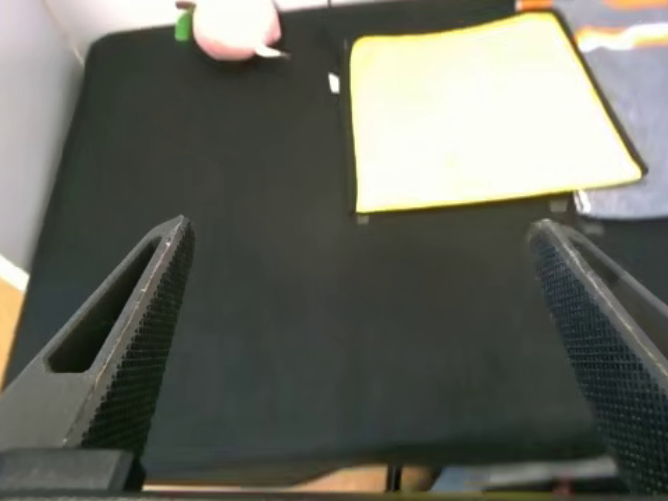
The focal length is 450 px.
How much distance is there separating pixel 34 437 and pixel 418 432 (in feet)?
1.150

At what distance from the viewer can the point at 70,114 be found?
601 mm

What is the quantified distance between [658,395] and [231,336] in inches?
14.97

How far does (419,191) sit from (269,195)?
0.163 metres

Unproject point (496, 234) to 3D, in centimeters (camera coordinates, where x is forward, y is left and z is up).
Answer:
(45.6, -16.3, 1.6)

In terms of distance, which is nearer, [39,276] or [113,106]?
[39,276]

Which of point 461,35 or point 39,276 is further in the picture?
point 461,35

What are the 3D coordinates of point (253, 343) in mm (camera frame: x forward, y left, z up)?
(415, 74, -86)

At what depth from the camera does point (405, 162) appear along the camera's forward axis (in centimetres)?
50.1

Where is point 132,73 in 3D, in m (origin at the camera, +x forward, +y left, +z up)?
(0.613, 0.280, 0.247)

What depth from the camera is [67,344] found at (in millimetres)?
80

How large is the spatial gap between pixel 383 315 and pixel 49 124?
18.83 inches

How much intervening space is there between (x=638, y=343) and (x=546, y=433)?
1.116 ft

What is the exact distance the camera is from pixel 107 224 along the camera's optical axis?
48.7 cm

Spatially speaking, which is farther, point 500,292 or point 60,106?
point 60,106

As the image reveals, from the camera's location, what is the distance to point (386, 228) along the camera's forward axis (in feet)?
1.532

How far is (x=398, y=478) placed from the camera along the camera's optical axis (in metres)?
0.397

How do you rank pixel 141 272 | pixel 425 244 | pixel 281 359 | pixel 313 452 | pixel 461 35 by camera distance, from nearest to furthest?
pixel 141 272 → pixel 313 452 → pixel 281 359 → pixel 425 244 → pixel 461 35

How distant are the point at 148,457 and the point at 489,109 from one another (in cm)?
49.9

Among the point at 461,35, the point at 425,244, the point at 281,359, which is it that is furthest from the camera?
the point at 461,35

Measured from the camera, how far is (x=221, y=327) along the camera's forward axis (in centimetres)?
42.4

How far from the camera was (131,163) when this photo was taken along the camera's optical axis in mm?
530

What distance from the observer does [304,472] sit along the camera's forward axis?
38.2 cm
